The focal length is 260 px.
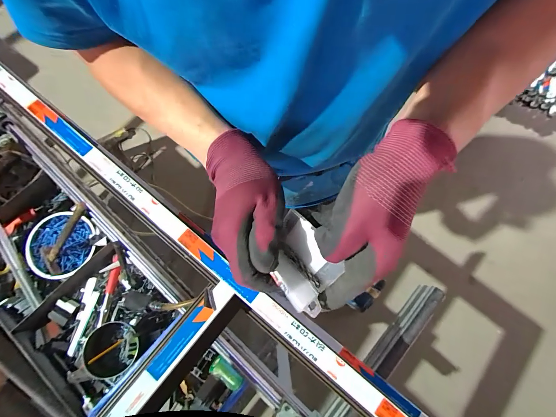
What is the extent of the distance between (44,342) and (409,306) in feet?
3.401

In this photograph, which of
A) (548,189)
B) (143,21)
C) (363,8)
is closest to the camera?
(363,8)

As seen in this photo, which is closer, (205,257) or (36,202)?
(205,257)

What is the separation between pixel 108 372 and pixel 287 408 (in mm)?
553

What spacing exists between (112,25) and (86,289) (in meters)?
0.892

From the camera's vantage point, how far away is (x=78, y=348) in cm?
80.6

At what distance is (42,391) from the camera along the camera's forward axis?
3.805 ft

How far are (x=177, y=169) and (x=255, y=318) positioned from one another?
4.326ft

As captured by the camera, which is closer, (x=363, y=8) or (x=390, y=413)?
(x=363, y=8)

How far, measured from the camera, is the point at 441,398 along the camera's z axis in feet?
3.932

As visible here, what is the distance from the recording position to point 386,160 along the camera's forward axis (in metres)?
0.207

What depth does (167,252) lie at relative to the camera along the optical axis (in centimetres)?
134.9

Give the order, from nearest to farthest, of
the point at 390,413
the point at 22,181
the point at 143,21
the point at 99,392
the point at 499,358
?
the point at 143,21 < the point at 390,413 < the point at 99,392 < the point at 22,181 < the point at 499,358

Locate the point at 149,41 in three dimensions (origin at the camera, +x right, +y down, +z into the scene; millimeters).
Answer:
(-107, -139, 215)

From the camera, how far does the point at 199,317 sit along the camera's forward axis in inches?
15.13

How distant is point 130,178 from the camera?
43.9 centimetres

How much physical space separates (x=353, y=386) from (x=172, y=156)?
150.9 centimetres

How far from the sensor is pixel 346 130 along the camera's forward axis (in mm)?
296

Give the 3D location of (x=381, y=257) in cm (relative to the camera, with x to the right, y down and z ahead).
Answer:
(8.4, 4.0, 21.1)

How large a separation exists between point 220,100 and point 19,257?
996 millimetres

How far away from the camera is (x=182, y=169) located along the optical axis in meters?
1.571

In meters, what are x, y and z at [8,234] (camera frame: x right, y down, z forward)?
(-0.914, 0.089, 0.875)
